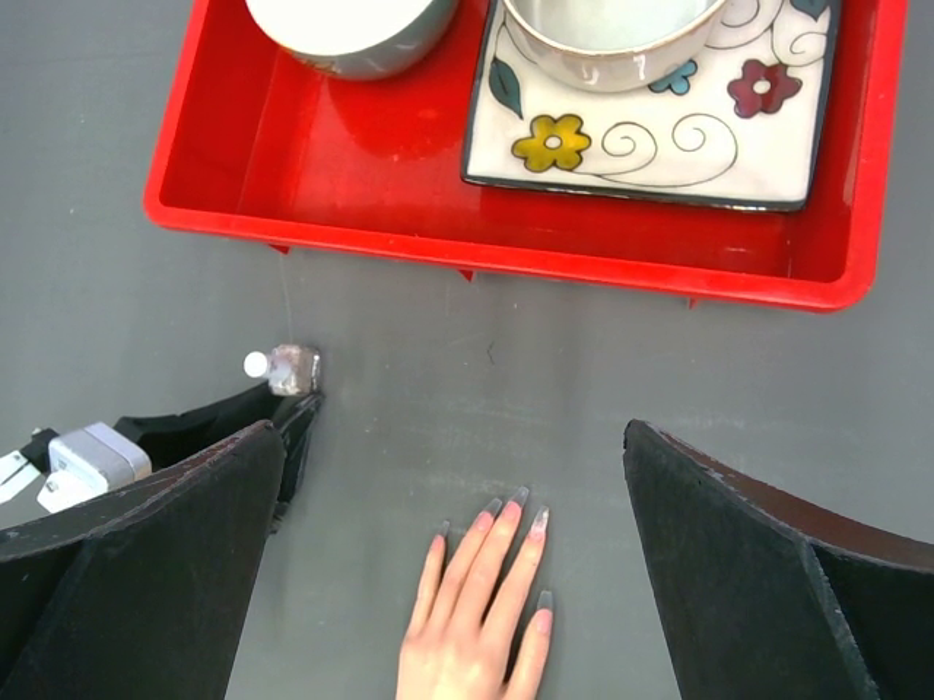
Would you say the patterned plate at (724, 131) is to the right of my fingertips? Write 1 for yes and 0 for no. -> 1
Horizontally in the photo, is the path from the patterned plate at (724, 131) to the white cap at (257, 363) to the right or to the left? -> left
For moving the white cap at (257, 363) to the patterned plate at (724, 131), state the direction in the image: up or down. -> up
